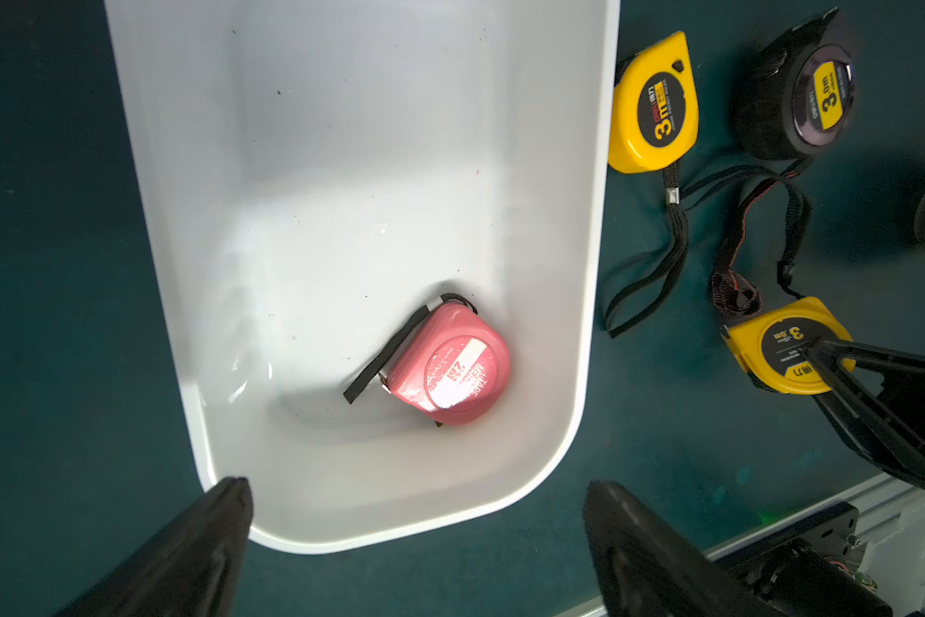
Prompt: Does reaching the pink tape measure near (447,375) mean moving the hand left or right?
A) right
B) left
Response: A

Prompt: Compute the lateral displacement of the strap near (377,364) from the center of the fingertips.
A) 2.4 cm to the left
B) 2.4 cm to the right
Response: A

Prompt: How far ahead, along the approach direction, is the strap near (377,364) from the gripper fingers?
A) 10.0 cm
B) 17.4 cm
Response: A

